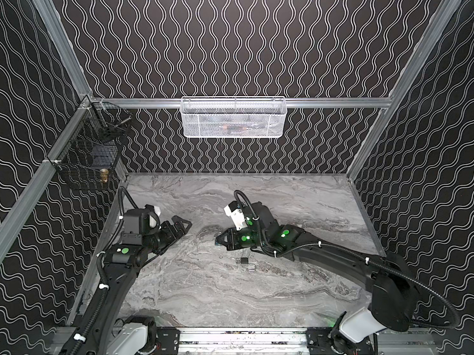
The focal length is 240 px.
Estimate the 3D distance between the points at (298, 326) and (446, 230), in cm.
53.1
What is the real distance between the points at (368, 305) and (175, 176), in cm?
95.6
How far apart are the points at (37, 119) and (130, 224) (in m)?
0.437
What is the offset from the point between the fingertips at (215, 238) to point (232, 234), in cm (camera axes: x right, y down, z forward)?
5.1, -2.5, -9.4
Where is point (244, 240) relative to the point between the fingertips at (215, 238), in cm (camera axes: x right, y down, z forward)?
8.6, -0.8, -10.0
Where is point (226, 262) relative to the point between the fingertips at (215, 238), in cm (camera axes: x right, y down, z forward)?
3.7, 11.8, 14.9
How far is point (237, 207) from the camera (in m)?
0.727
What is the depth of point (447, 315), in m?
0.711
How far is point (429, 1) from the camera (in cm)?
71.5
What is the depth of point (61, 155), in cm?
74.0
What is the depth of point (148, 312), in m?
0.817
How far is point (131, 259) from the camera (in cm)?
53.2
